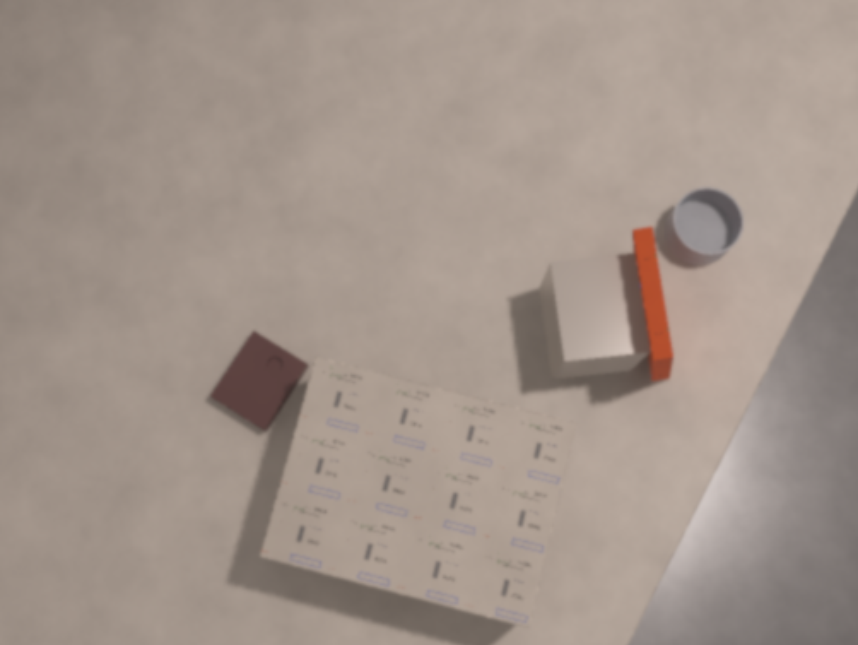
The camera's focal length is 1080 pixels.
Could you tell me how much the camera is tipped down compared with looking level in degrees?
77
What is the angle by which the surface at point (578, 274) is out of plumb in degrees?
90
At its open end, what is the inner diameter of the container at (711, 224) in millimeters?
62
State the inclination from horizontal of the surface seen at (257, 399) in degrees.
0
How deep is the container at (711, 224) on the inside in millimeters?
30
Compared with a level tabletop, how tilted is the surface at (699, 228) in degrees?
0
